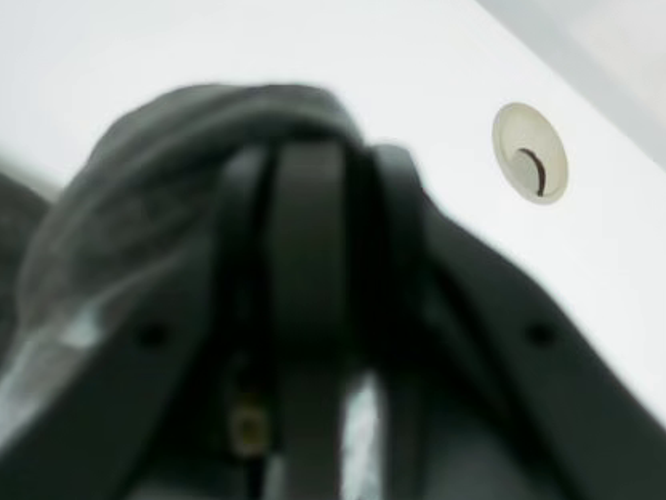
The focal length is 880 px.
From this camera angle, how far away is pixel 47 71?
354 millimetres

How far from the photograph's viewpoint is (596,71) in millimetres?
683

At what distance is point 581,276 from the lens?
20.69 inches

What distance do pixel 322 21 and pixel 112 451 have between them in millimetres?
405

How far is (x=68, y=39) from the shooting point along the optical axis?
363 millimetres

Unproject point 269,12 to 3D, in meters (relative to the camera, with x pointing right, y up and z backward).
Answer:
(-0.031, 0.117, -0.433)

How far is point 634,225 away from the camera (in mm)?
574

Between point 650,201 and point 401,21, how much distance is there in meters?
0.225

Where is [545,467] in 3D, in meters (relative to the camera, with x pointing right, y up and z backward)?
(0.017, -0.017, -0.069)

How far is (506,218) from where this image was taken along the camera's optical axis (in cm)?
50.0

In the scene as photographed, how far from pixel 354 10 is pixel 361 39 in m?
0.016

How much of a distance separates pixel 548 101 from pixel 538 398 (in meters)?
0.505

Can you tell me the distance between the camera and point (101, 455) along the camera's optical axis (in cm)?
7.0

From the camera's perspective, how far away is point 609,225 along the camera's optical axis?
0.556 meters

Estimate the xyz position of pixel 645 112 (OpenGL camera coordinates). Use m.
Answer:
(0.253, 0.111, -0.705)

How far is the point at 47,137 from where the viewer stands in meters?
0.346
